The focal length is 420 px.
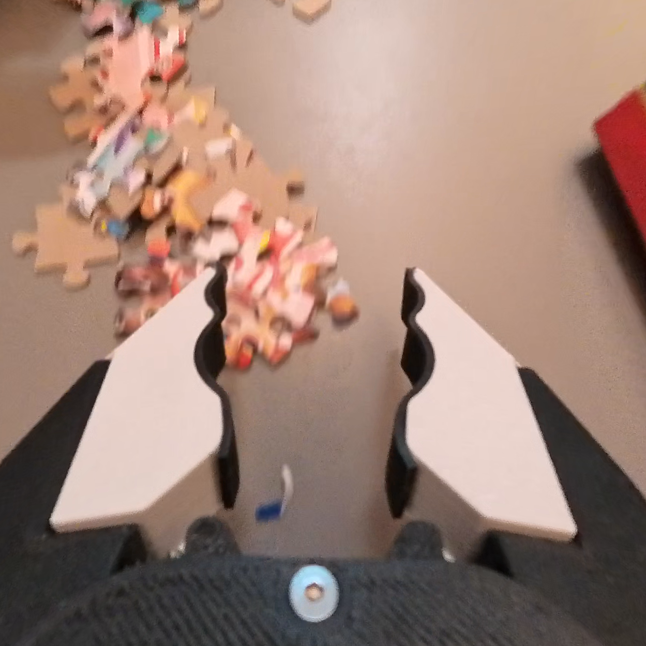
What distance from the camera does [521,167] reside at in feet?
0.625

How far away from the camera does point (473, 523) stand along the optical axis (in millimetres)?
65

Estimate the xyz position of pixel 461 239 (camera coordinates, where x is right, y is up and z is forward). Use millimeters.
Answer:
(62, 38, 186)

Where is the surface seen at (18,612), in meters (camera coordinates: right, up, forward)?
(-0.037, -0.035, 0.053)

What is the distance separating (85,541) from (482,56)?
243mm

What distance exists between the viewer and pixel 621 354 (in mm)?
176

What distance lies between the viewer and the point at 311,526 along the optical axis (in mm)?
170

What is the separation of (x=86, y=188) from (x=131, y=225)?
0.096 feet

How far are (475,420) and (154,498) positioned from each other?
56 millimetres

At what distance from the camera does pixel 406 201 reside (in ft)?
0.624

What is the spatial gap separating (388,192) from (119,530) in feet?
0.556

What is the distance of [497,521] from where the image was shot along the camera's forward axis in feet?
0.208

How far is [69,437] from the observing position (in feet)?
0.242

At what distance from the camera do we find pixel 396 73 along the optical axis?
201 millimetres

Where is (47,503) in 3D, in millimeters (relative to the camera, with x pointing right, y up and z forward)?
(-42, -27, 64)

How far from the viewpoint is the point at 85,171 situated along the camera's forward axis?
19.6cm
